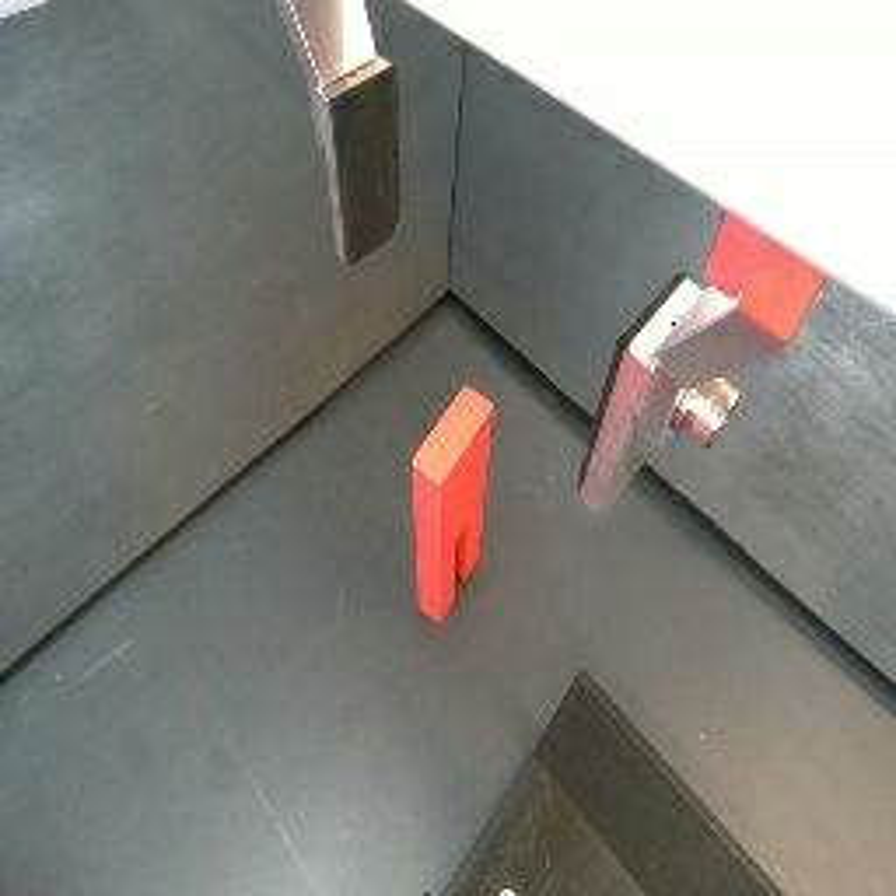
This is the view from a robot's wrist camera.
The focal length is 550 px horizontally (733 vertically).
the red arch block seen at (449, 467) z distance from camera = 22.3 centimeters
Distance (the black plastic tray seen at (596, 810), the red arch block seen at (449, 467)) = 13.6 centimeters
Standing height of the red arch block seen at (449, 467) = 10.1 centimeters
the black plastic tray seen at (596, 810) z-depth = 24.5 centimeters
